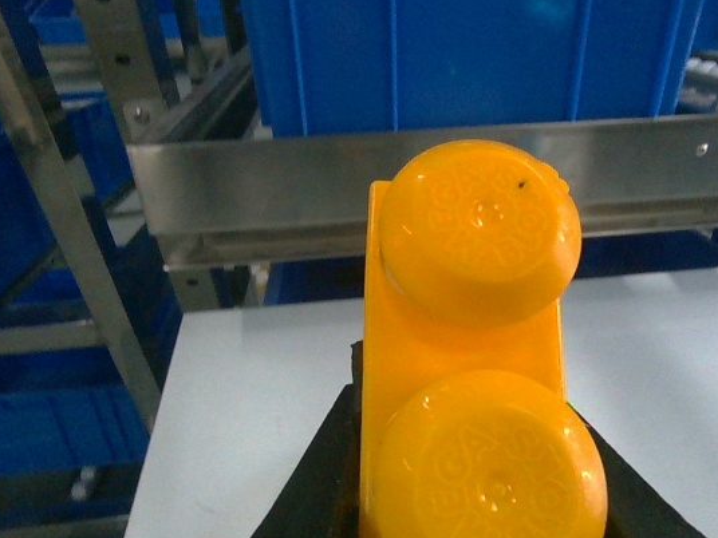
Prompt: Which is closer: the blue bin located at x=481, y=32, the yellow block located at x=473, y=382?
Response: the yellow block

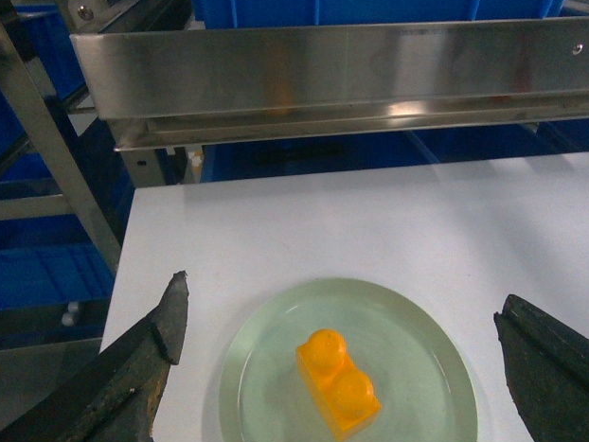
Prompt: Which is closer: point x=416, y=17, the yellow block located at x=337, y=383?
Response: the yellow block located at x=337, y=383

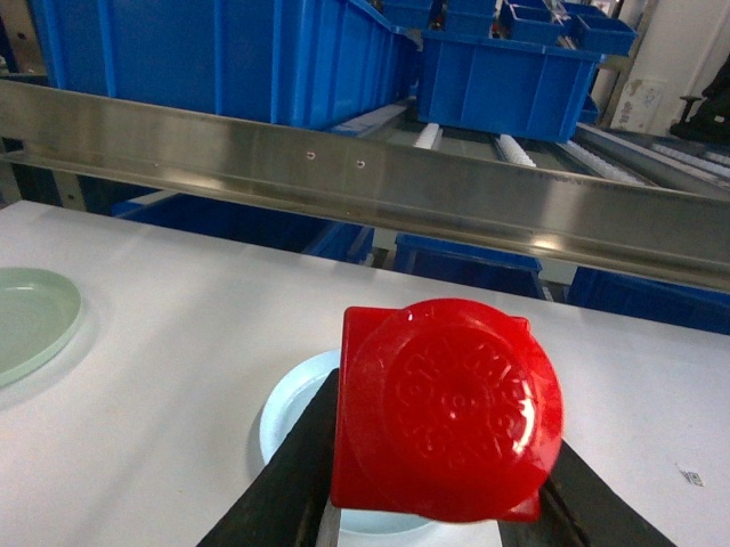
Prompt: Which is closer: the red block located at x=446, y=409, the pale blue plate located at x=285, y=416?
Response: the red block

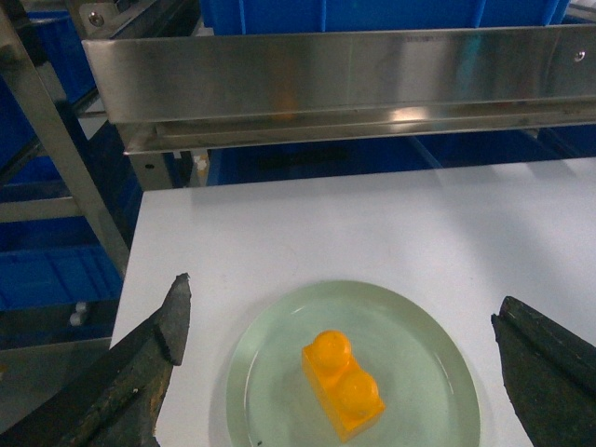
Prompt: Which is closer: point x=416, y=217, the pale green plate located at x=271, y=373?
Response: the pale green plate located at x=271, y=373

